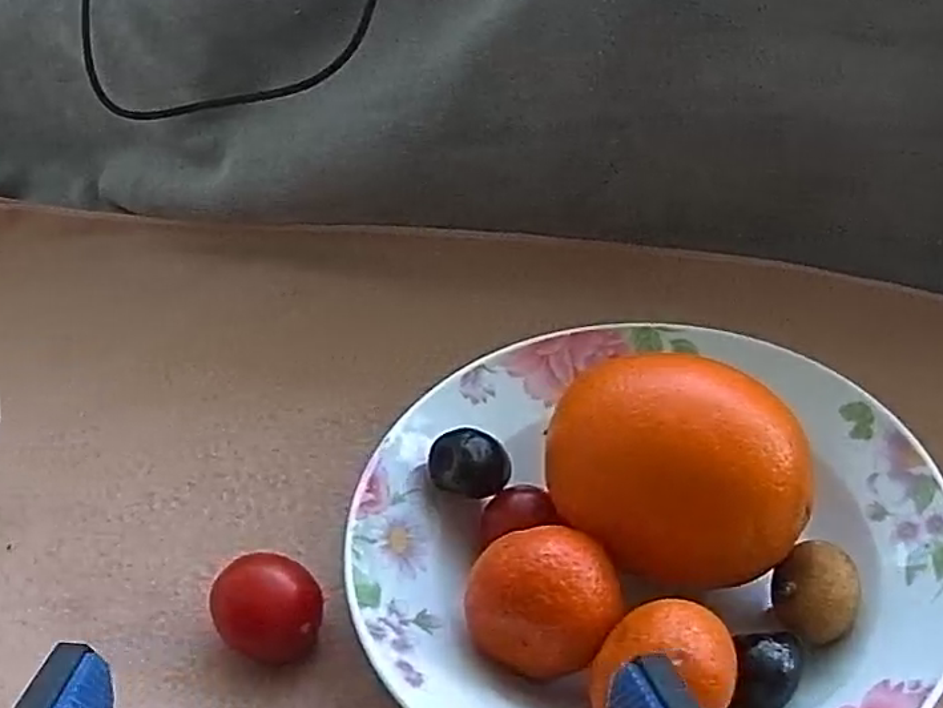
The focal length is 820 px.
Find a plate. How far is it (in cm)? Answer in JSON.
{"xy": [882, 499], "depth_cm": 20.9}
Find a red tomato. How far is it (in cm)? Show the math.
Pixel: (269, 602)
Edges: (210, 608), (322, 608)
Span in pixels = 322 - 210 = 112 px
Actual span: about 3.2 cm
Distance from the camera = focal length * actual span / span in pixels = 820 * 3.2 / 112 = 23.4 cm
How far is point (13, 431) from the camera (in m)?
0.342
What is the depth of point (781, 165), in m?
0.276
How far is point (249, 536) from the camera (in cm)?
27.4
